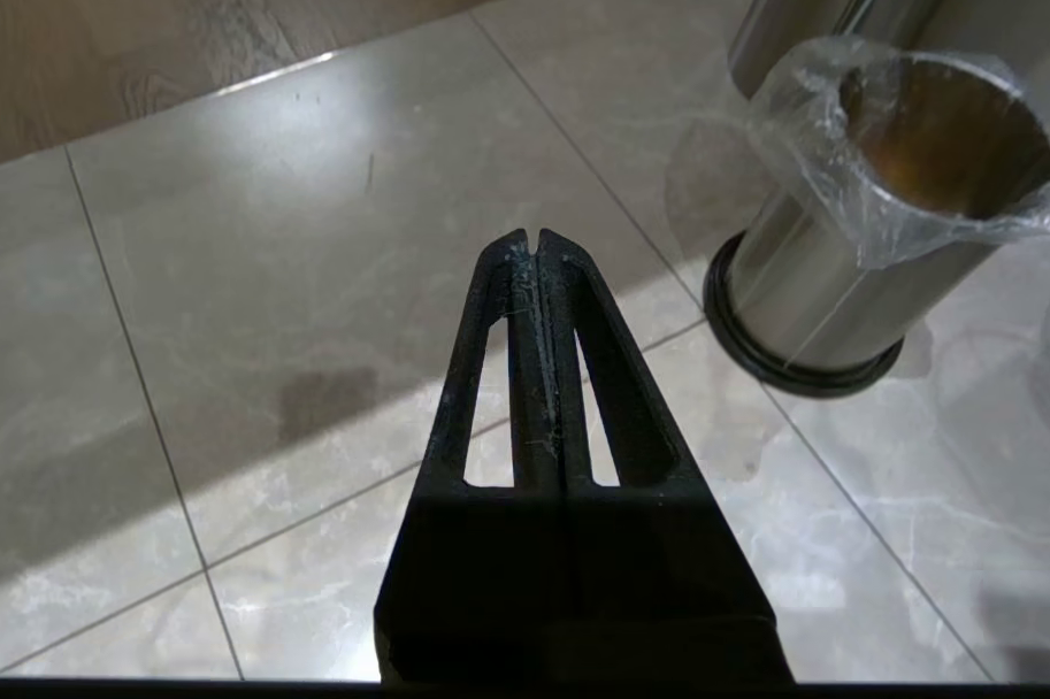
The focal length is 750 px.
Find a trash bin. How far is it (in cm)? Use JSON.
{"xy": [881, 227], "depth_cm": 57.1}
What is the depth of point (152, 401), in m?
0.805
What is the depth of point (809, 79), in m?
0.664
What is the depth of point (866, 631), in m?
0.705
